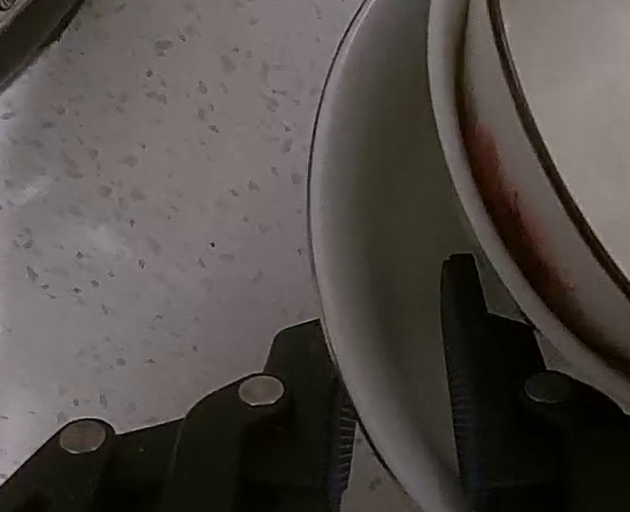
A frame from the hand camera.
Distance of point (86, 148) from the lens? 0.190 m
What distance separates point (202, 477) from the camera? 0.072 m
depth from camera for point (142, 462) 0.081 m
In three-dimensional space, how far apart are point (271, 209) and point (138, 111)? 0.057 m
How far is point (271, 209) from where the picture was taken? 0.191 m
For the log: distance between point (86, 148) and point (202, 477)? 0.148 m
